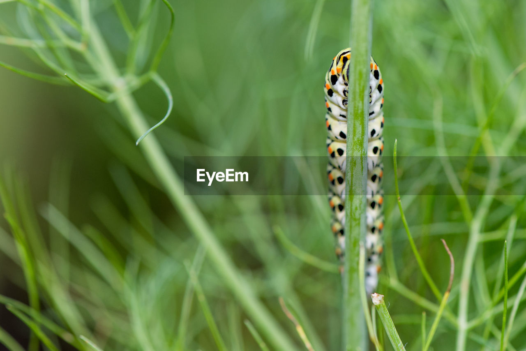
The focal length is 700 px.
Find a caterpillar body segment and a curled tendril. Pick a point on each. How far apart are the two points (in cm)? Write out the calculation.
Caterpillar body segment: at (338, 160), depth ≈ 10.8 cm
Curled tendril: at (170, 103), depth ≈ 12.0 cm
Offset across the image ≈ 2.9 cm
Depth offset = 12.0 - 10.8 = 1.2 cm
Distance = √(offset across the image² + depth offset²) = √(2.9² + 1.2²) = 3.1 cm
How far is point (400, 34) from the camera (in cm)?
16.3
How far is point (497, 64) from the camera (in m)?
0.173
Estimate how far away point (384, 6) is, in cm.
17.0
